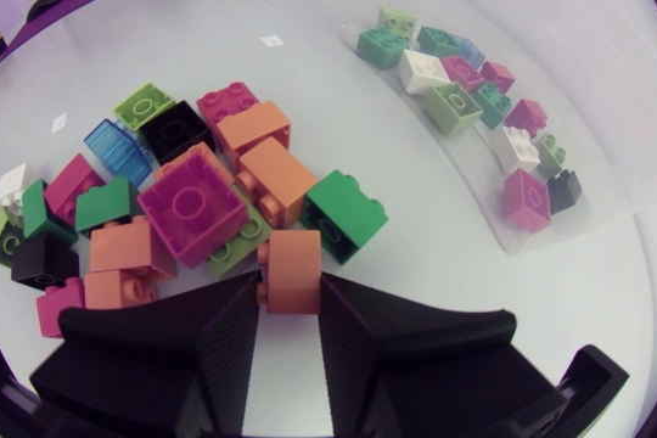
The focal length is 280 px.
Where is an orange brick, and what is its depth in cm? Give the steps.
Pixel: (292, 263)
Edge pixels: (288, 230), (288, 313)
Span in the image = 313 - 230 = 83 px
True span ~ 3.1 cm
Distance = focal length * true span / span in the image = 280 * 3.1 / 83 = 10.5 cm
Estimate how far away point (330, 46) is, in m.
0.211
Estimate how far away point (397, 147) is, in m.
0.166
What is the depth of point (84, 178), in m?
0.110
